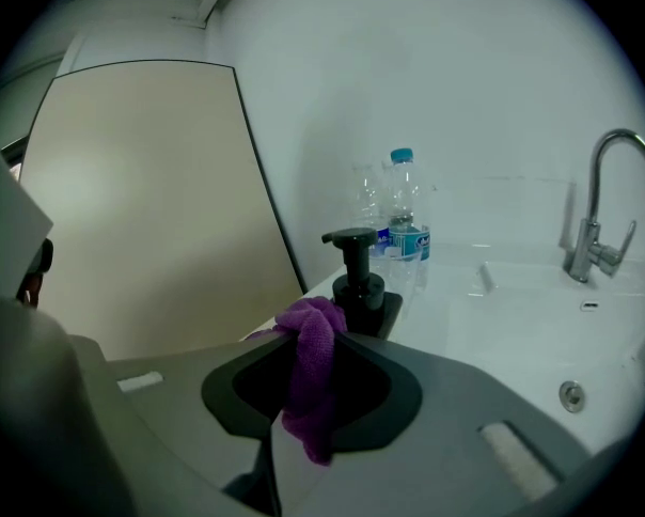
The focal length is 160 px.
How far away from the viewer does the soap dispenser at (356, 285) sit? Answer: approx. 0.13 meters
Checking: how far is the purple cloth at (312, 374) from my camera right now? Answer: approx. 0.08 meters
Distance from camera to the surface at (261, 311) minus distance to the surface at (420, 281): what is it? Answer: approx. 0.28 meters
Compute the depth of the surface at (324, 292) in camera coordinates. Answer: approx. 0.27 meters
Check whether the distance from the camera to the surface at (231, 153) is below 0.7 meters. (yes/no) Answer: yes
